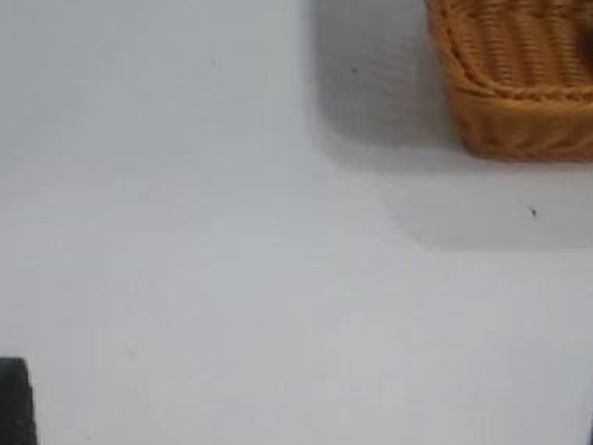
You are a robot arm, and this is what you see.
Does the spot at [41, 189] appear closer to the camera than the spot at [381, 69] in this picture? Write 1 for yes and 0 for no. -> 1
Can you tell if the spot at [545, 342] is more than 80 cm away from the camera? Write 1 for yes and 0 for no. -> 0
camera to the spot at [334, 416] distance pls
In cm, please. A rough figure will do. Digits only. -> 34
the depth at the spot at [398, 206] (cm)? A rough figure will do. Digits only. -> 41
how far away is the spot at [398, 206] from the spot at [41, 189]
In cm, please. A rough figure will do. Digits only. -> 18
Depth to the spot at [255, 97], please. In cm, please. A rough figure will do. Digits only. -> 45
